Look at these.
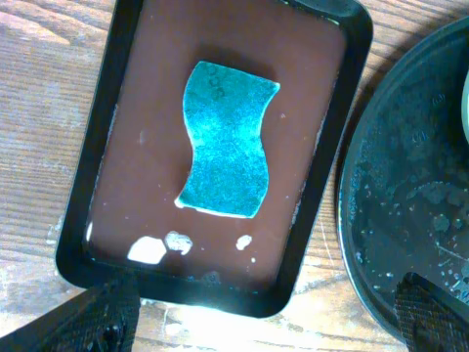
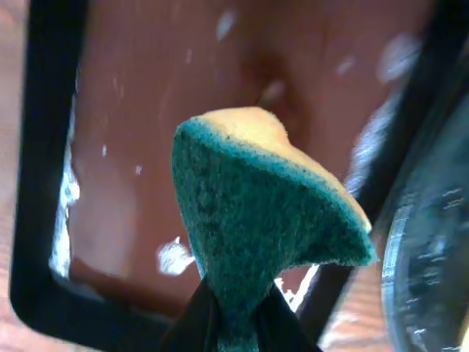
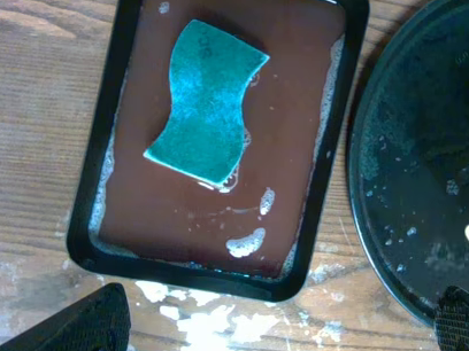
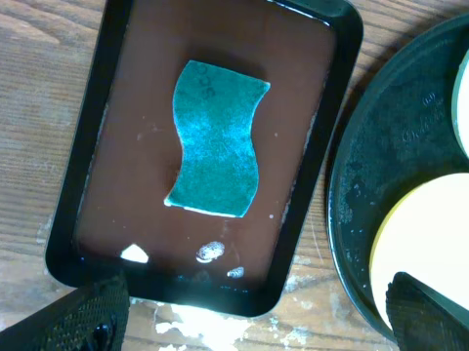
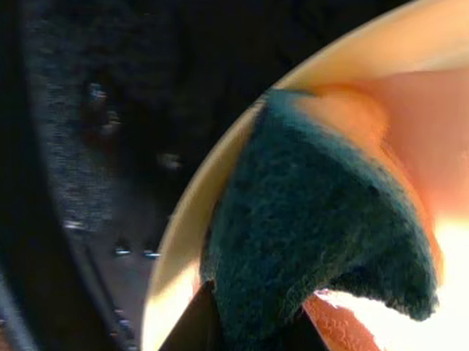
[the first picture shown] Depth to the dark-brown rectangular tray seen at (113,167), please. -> Estimated at 27.2 centimetres.
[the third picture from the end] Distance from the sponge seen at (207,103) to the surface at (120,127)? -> roughly 7.4 centimetres
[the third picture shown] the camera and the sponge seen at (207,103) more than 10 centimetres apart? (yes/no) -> yes
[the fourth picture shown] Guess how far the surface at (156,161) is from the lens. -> The camera is 27.3 centimetres from the surface at (156,161).
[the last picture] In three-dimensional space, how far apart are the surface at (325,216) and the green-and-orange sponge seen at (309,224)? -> About 0.3 centimetres, straight-line.
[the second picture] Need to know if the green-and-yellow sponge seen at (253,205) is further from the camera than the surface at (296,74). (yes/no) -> no
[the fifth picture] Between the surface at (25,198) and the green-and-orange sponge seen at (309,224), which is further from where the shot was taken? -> That's the surface at (25,198).
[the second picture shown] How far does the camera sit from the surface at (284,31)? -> Maybe 16.3 centimetres.
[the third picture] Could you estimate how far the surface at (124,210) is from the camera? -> Around 32.6 centimetres.
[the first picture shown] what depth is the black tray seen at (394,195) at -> About 29.7 centimetres.
